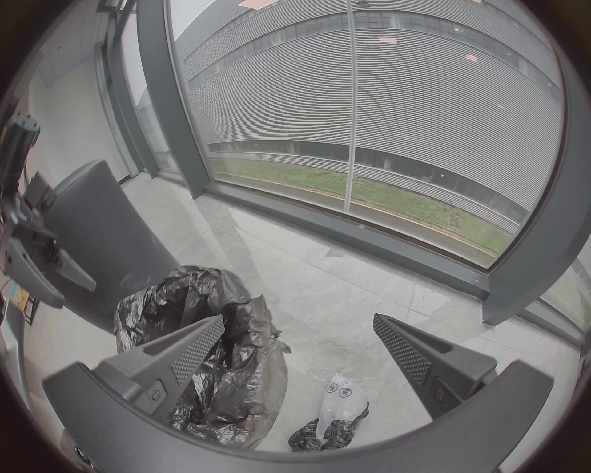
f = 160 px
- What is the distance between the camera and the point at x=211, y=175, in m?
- 0.906 metres
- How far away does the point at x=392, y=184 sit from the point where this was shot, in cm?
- 38.8 centimetres
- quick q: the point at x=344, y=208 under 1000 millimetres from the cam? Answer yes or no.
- yes
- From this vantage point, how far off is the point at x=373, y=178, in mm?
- 411 millimetres
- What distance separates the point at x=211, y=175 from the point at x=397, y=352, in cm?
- 112.0 centimetres
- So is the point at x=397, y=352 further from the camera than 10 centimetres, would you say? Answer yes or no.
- no
